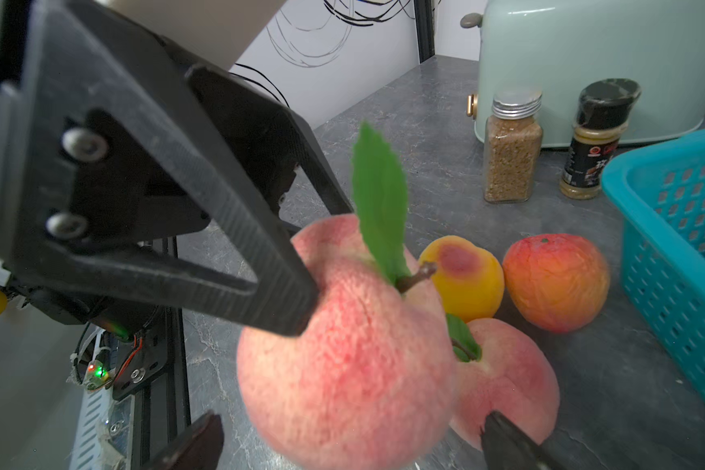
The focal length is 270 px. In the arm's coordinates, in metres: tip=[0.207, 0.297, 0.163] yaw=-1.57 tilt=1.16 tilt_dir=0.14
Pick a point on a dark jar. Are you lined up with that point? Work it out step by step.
Dark jar: at (594, 143)
Going straight down, the gripper lands at: (354, 396)
Error right in the picture ≈ 0.205 m
Error up in the picture ≈ 0.214 m
Picture right, in the arm's axes = (cos(yaw), sin(yaw)) = (cos(-1.57), sin(-1.57)) = (0.001, -1.000)
Picture up, in the arm's axes = (-sin(yaw), cos(yaw)) = (1.000, 0.001)
Move = error right * picture right + error up * picture up = 0.205 * (0.001, -1.000) + 0.214 * (1.000, 0.001) = (0.214, -0.205) m
New position = tip + move = (0.207, 0.297) + (0.214, -0.205) = (0.421, 0.092) m
Distance to move = sqrt(0.214^2 + (-0.205)^2) = 0.296 m
Lined up (within 0.02 m)? 0.296 >= 0.02, so no
